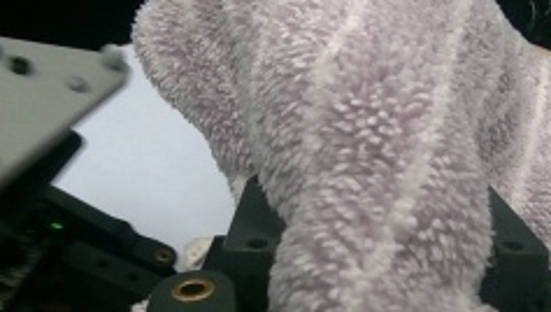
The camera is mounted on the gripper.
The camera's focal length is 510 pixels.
- I'd like the distance from the camera to the striped towel at <389, 203>. Report lengths in m.
- Roughly 0.068 metres.
- Quick one: point <145, 133> or point <380, 101>, which is farther out from the camera?
- Point <145, 133> is the more distant one.
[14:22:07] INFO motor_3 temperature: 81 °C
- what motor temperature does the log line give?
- 81 °c
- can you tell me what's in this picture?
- a fluffy, pale purple-grey striped cloth is draped over black gripper parts, with a white surface and some other hardware off to the left.
- point <173, 189> or point <431, 178> nearer to camera
- That's point <431, 178>.
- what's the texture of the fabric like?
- it looks soft and fuzzy, with a thick looped pile.
